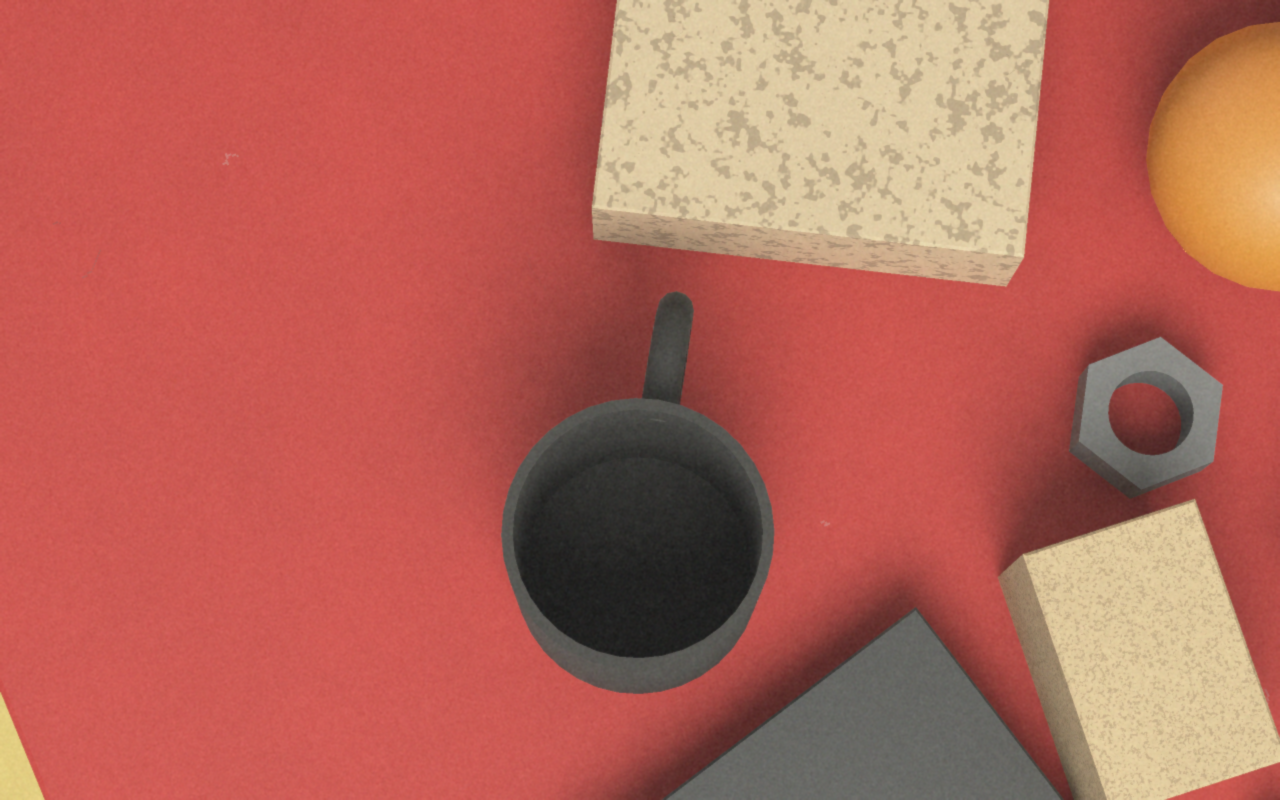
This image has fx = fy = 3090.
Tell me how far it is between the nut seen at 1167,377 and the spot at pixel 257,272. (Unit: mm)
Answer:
265
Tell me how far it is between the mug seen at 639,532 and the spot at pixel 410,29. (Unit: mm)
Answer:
165
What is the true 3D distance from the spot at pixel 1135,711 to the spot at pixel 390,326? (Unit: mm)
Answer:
243
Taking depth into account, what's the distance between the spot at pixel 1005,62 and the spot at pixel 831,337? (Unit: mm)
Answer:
95
